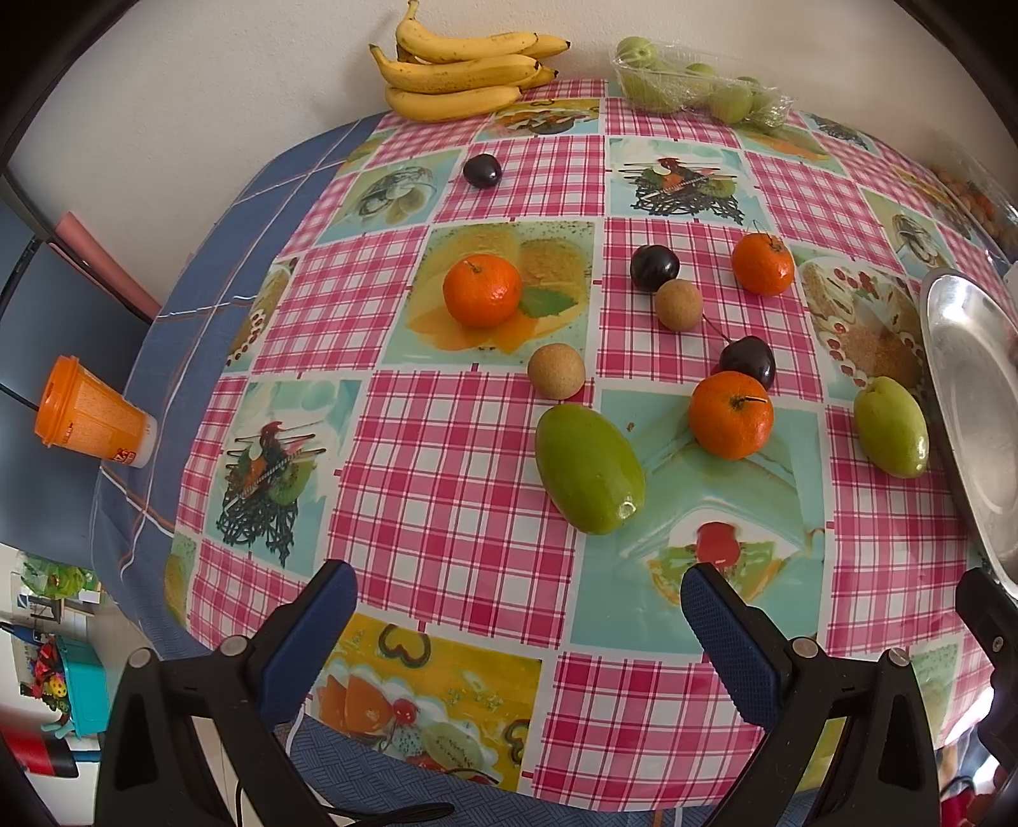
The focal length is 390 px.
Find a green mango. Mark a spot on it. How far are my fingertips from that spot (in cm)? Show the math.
Where the fingertips would meet: at (515, 550), depth ~ 13.1 cm
Green mango: at (588, 466), depth ~ 13.6 cm
Ahead = object depth - fingertip depth = 13.6 - 13.1 = 0.5 cm
Right of the fingertips ~ 2.6 cm
Down from the fingertips ~ -2.8 cm
Total distance = sqrt(ahead**2 + right**2 + down**2) = sqrt(0.5**2 + 2.6**2 + (-2.8)**2) = 3.9 cm
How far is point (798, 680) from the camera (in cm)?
5.1
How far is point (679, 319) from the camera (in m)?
0.168
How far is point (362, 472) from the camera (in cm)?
19.0
